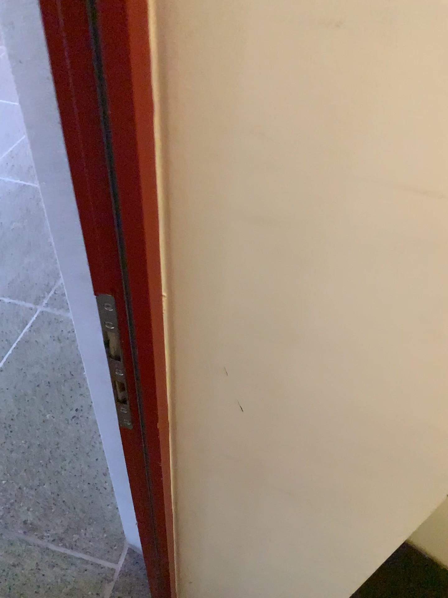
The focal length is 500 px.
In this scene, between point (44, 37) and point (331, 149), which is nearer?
point (331, 149)

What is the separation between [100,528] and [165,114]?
1.28 m

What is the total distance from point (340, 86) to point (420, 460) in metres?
0.38

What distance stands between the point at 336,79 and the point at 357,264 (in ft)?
0.42

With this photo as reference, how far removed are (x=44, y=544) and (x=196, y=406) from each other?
1012 mm

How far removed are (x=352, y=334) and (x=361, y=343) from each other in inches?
0.5

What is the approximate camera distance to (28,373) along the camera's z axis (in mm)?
1638

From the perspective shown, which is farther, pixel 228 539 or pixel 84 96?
pixel 228 539

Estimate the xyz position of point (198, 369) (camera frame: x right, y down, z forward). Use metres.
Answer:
(-0.02, 0.07, 0.49)

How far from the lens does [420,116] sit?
0.26m

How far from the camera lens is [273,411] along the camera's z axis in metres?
0.50

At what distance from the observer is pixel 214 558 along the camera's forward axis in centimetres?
90

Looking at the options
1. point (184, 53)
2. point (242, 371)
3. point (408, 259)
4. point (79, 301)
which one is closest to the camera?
point (184, 53)

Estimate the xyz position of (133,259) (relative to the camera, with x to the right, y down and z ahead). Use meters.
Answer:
(-0.07, -0.02, 0.36)

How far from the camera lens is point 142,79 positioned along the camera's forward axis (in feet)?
0.89

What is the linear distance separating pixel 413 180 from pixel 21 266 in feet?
6.34

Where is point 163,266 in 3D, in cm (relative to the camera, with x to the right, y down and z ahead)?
(-5, -2, 40)

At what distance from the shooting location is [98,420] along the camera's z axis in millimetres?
863

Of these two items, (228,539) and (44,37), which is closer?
(44,37)

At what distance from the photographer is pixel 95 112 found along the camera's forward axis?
30 cm

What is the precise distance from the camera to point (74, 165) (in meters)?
0.36

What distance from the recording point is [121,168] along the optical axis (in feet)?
1.03

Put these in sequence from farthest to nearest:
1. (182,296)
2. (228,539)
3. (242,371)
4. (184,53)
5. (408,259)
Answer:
1. (228,539)
2. (242,371)
3. (182,296)
4. (408,259)
5. (184,53)
